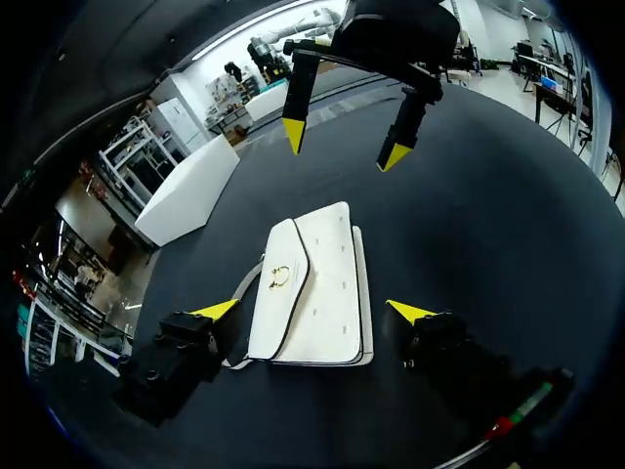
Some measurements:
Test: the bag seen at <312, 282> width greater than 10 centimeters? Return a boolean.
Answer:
True
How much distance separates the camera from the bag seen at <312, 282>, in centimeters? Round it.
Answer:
22 centimeters.
